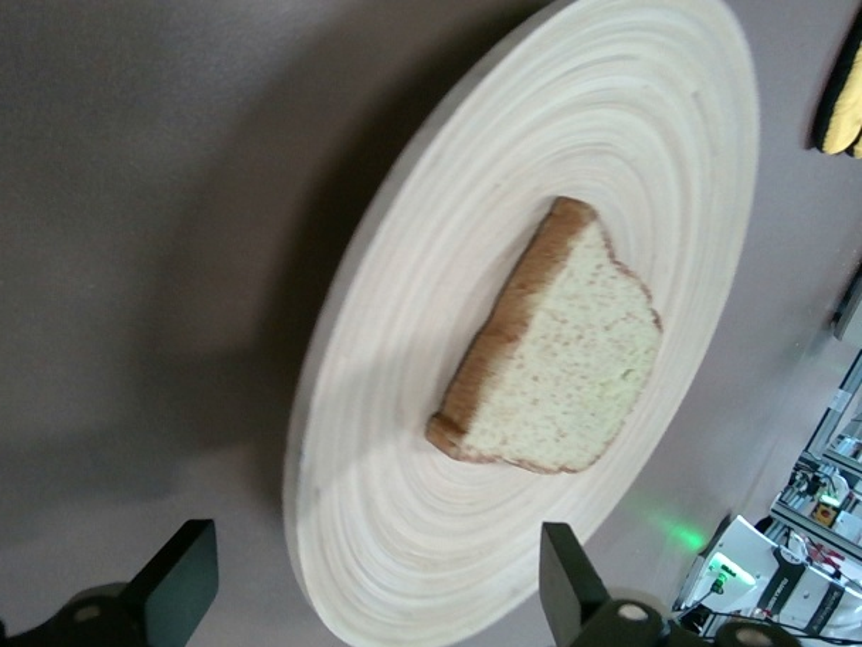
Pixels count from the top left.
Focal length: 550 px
### The plate located at (635, 144): nearer than 40 cm to the end effector's fingertips? Return a boolean.
True

### Along the approach vector, what's the offset from the TCP to the bread located at (564, 356)?
9.8 cm.

### Looking through the wrist camera, do I go up or down to face the bread located at (564, 356) head-on?
Up.

### Sideways, where's the bread located at (564, 356) compared to the fingertips?
8.1 cm to the right.

